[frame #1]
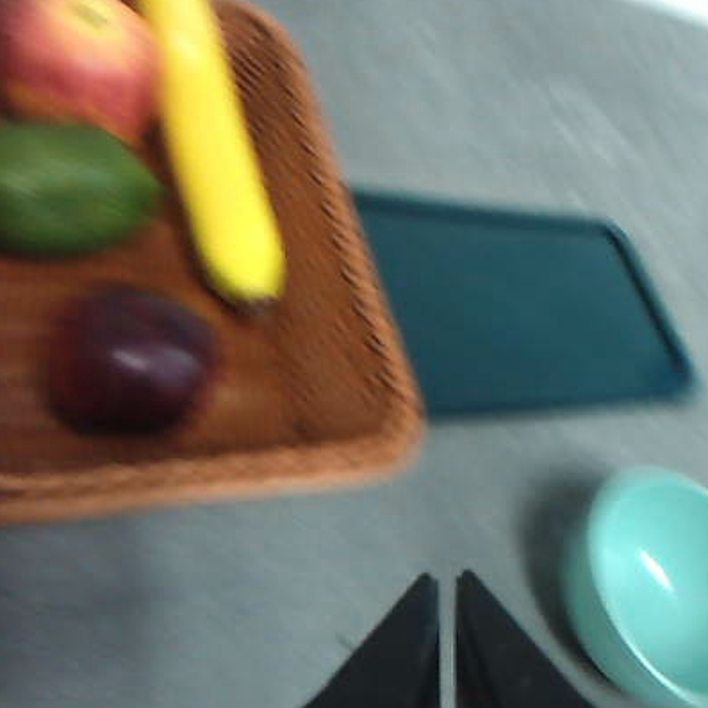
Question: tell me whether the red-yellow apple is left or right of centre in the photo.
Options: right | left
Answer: left

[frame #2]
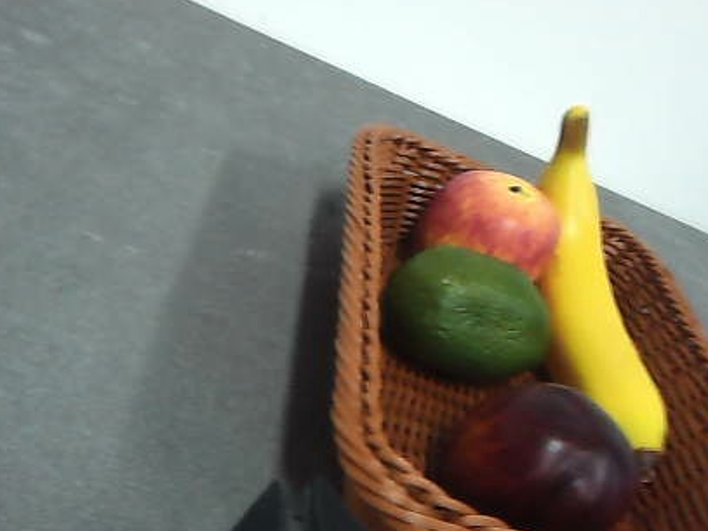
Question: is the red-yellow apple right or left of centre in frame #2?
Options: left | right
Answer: right

